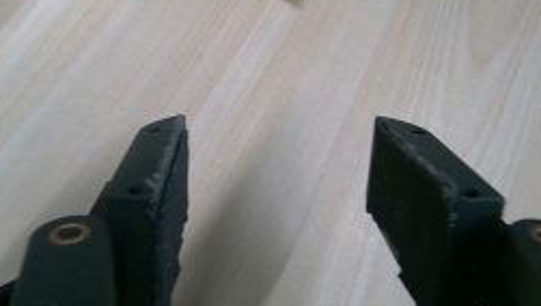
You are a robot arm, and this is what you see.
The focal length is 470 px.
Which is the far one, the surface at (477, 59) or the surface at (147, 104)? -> The surface at (477, 59)
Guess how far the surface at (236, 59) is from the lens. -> 5.9 inches
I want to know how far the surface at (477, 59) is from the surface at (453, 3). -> 1.0 inches
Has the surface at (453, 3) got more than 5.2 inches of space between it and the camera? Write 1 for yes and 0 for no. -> 1
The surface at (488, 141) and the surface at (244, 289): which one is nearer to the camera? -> The surface at (244, 289)
